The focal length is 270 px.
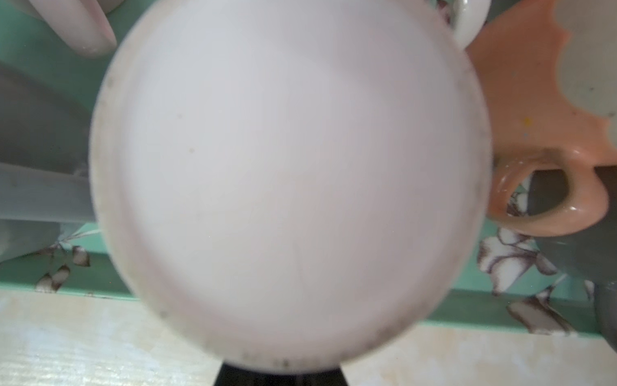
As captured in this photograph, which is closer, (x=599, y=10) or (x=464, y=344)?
(x=599, y=10)

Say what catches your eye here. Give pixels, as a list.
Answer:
- mug (289,157)

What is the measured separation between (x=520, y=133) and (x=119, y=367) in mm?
232

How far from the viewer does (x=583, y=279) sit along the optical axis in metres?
0.19

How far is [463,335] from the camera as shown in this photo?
188 millimetres

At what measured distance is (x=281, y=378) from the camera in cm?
6.9

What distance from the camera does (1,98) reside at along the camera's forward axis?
0.252ft

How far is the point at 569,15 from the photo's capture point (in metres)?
0.11

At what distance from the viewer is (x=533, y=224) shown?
141mm

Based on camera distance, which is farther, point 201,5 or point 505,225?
point 505,225

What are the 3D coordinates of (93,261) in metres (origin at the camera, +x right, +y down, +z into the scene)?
(-0.110, 0.033, 0.131)

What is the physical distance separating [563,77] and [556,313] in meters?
0.14

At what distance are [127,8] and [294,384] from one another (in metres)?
0.18

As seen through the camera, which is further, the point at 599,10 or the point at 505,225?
the point at 505,225

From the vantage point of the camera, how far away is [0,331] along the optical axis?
12.6cm

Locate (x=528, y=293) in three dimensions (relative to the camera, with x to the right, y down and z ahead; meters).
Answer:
(0.136, 0.057, 0.193)

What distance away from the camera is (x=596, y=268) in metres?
0.17
